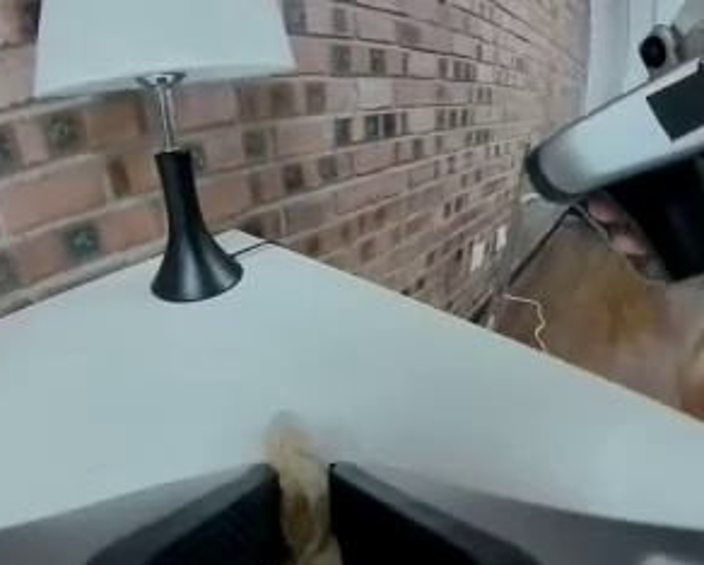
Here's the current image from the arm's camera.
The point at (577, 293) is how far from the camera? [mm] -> 1887 millimeters
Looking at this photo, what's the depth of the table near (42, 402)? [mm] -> 197 millimeters
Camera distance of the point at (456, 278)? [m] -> 1.23 meters
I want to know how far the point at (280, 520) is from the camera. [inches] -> 4 inches
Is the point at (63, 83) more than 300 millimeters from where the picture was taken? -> no
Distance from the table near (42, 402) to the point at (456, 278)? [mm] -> 1187 millimeters
